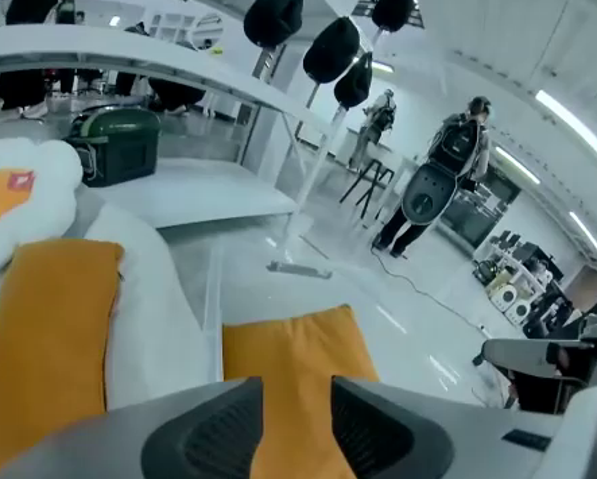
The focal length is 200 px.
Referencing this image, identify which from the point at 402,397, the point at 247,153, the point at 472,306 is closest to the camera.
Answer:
the point at 402,397

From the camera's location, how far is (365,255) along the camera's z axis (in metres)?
1.446

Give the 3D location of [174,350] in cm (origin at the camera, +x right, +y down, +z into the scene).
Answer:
(-17.6, 14.9, 23.2)

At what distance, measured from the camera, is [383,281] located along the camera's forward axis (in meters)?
1.221

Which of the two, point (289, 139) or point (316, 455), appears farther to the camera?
point (289, 139)

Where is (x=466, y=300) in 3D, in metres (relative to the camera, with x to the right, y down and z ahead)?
(1.748, 0.556, 1.700)

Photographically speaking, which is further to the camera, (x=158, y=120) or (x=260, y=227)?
(x=260, y=227)

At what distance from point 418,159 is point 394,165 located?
2.413 meters

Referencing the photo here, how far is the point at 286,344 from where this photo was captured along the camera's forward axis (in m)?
0.411

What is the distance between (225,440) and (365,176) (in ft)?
8.414

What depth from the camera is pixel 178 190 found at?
77.3 cm

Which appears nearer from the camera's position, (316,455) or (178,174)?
(316,455)

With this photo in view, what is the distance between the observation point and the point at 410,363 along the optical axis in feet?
2.322

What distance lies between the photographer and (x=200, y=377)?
0.729ft

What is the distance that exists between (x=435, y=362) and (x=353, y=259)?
0.763 m

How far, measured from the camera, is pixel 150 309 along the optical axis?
258 mm

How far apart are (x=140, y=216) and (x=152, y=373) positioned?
0.544 meters

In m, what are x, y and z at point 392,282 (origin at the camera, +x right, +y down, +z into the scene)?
(0.629, 0.272, 1.267)

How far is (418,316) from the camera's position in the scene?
1.053 m

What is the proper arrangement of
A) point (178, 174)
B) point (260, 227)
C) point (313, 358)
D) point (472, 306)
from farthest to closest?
point (472, 306) → point (260, 227) → point (178, 174) → point (313, 358)

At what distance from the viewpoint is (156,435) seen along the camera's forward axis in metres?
0.032

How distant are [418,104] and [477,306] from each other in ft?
12.679

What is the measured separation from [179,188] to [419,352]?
1.304m
